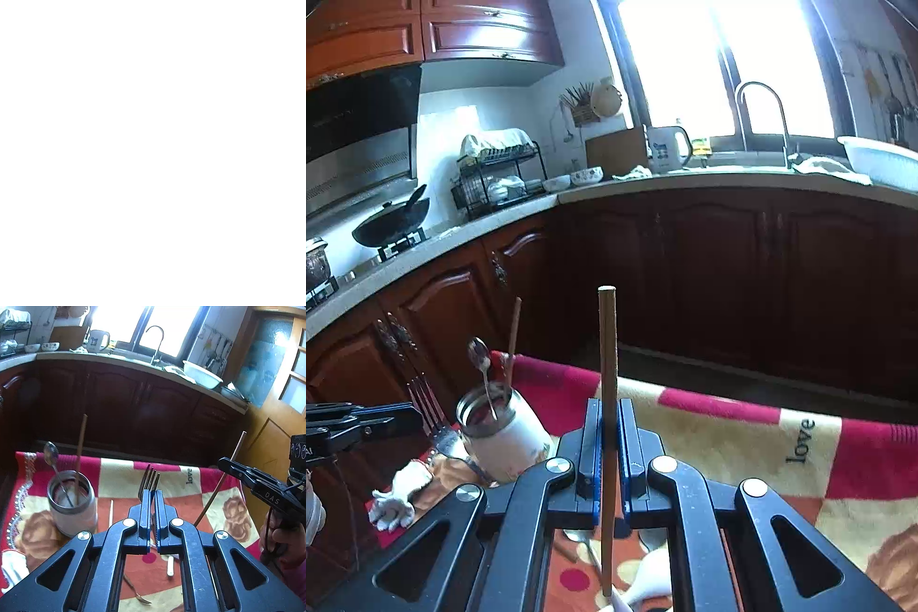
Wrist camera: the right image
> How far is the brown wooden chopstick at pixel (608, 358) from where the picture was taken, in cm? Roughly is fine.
10 centimetres
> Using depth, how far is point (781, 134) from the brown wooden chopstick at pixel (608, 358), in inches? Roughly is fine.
58 inches
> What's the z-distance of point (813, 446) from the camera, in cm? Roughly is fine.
25 centimetres
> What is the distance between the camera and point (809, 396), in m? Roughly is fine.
0.87 metres
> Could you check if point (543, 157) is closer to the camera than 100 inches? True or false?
True
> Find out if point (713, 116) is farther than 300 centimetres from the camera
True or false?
False
